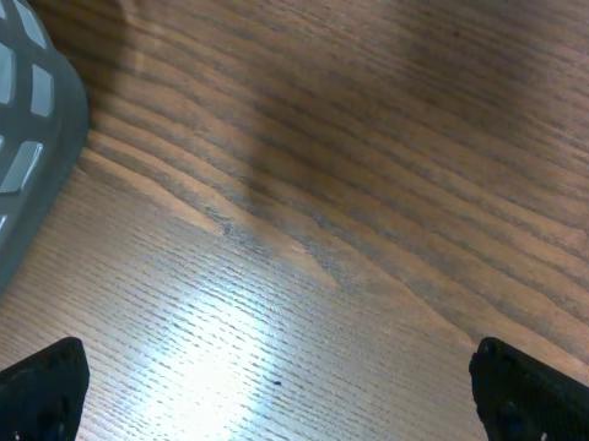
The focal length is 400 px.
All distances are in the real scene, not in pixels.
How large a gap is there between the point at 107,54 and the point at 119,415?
18.3 cm

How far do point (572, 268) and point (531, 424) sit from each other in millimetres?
137

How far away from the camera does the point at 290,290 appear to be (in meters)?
0.193

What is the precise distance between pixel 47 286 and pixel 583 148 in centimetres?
26.6

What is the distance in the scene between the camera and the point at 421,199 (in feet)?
0.616

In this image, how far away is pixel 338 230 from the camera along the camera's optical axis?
19.0cm

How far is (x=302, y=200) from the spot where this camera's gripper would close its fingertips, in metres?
0.105

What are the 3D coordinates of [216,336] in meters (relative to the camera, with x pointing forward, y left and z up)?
(0.196, 0.039, -0.057)

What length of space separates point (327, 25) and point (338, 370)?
164mm

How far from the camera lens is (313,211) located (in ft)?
0.623

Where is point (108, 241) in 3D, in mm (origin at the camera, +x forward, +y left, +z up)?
(195, 93, -11)

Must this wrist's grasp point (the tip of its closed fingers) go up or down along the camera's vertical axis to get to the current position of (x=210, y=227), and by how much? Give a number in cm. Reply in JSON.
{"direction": "up", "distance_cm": 3.1}

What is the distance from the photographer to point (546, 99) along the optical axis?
183 mm

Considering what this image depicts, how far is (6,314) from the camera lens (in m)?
0.200

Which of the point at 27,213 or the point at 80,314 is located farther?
the point at 80,314

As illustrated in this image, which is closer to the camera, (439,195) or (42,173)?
(42,173)

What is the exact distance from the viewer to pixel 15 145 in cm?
12.9

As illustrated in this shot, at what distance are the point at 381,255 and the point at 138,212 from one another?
0.393ft

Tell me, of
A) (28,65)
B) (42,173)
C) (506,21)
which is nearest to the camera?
(28,65)

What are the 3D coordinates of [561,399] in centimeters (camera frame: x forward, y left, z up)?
(6.8, -4.5, -3.0)

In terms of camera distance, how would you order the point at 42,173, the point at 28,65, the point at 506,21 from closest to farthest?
the point at 28,65 < the point at 42,173 < the point at 506,21

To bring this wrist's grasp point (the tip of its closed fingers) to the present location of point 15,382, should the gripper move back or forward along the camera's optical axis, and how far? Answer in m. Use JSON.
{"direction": "back", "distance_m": 0.026}

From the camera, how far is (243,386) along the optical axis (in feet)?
0.645

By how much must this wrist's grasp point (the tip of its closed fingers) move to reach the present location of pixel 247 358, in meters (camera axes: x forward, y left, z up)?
(0.100, 0.018, -0.034)

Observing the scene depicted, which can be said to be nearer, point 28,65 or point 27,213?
point 28,65

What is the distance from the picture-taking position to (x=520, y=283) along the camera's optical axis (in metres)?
0.188
